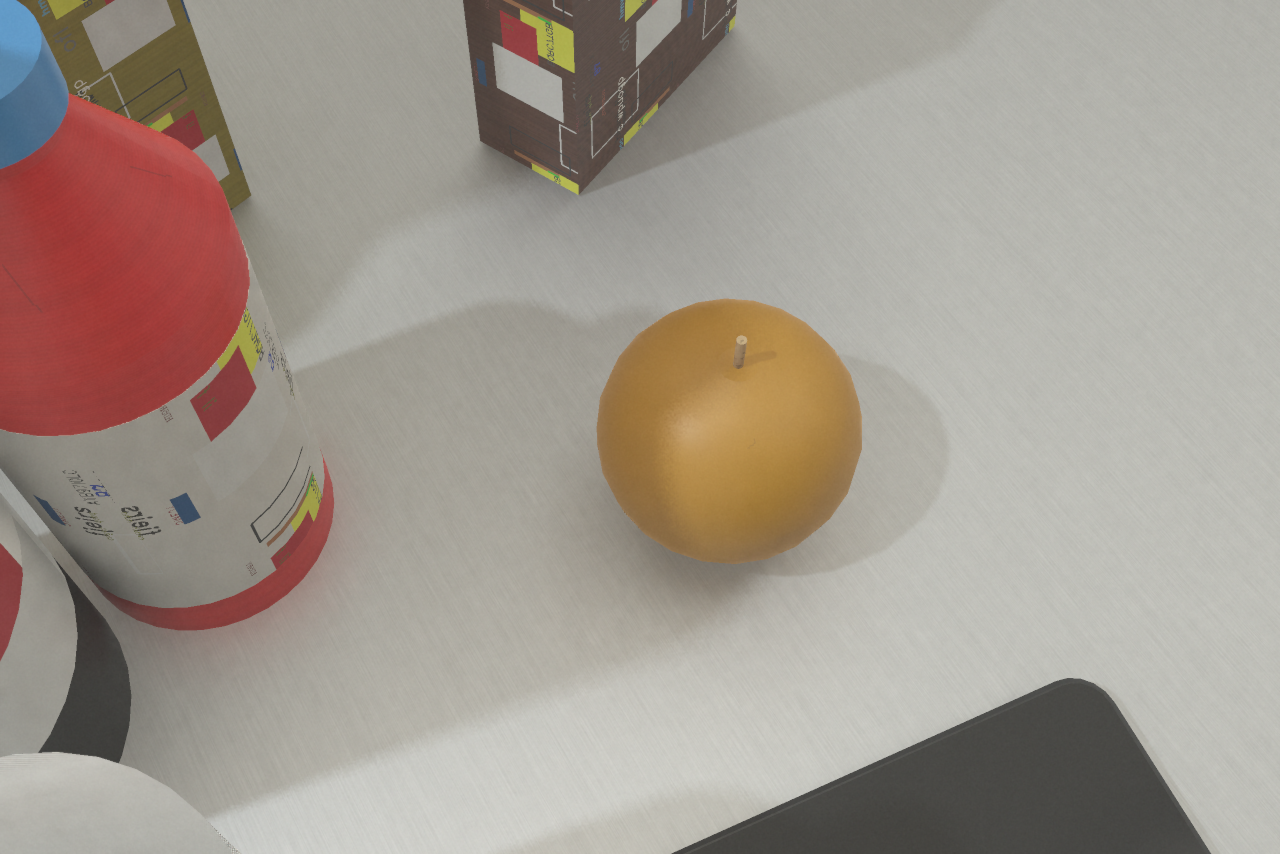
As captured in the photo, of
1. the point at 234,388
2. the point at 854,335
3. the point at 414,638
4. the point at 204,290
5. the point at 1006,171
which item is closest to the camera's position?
the point at 204,290

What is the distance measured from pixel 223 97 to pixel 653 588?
0.222 metres

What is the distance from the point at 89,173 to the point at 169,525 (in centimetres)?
9.0

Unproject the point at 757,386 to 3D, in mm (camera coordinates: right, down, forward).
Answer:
(27, -9, 317)

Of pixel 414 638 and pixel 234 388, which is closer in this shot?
pixel 234 388

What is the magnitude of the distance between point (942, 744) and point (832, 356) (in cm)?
9.8

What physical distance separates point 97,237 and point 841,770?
0.209 metres

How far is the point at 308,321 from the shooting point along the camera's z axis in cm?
39.9

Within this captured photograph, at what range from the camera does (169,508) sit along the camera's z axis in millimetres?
296

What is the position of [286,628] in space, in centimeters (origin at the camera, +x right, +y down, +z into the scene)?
(-9.1, 5.2, 35.0)

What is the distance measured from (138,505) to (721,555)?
135mm

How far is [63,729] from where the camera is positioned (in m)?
0.300

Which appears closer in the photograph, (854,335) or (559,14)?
(559,14)

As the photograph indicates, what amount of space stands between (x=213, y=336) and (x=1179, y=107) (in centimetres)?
33.0

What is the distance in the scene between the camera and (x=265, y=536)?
0.328 meters

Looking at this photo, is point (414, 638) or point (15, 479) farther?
point (414, 638)

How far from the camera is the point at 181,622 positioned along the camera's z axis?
0.345 meters

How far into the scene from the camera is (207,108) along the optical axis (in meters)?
0.385

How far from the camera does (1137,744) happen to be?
0.330m

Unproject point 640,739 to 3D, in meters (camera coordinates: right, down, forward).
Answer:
(0.000, 0.077, 0.337)

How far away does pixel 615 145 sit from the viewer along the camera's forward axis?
0.429 m

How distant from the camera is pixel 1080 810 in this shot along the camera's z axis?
321 millimetres

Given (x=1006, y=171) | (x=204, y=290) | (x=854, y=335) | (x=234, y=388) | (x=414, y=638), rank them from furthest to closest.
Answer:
(x=1006, y=171)
(x=854, y=335)
(x=414, y=638)
(x=234, y=388)
(x=204, y=290)
